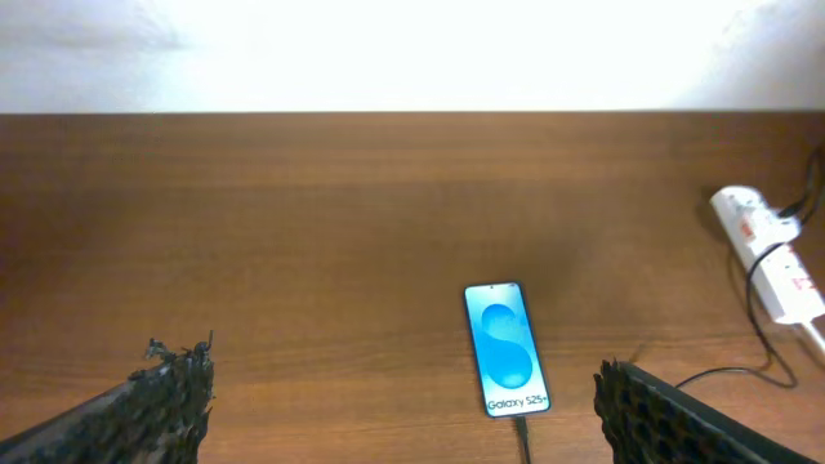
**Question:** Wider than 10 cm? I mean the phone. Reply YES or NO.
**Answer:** NO.

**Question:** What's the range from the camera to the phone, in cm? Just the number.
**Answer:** 49.0

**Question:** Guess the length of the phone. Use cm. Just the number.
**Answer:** 15.7

